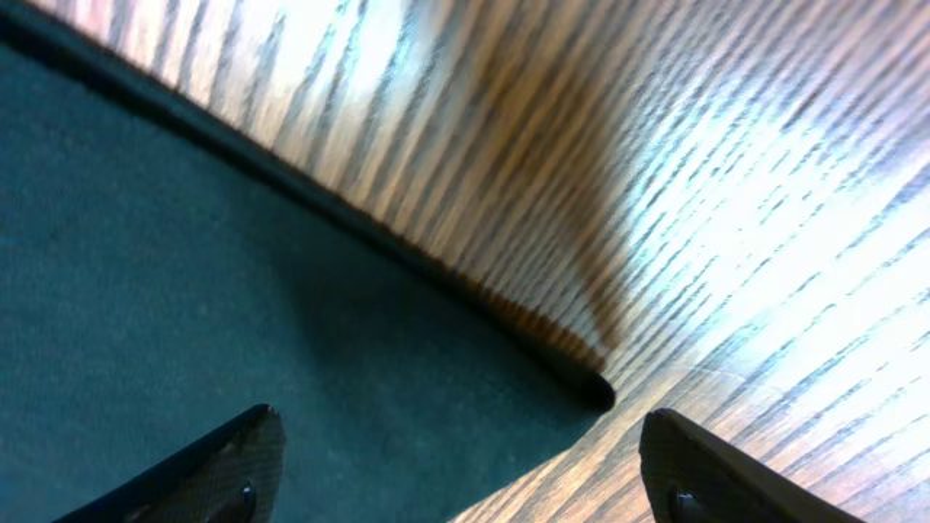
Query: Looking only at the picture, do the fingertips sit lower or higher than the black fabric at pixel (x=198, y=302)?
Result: lower
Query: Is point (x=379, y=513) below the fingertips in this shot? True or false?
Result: true
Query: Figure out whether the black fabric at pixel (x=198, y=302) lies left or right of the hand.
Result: left
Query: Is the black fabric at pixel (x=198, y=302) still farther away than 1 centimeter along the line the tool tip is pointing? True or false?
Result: true
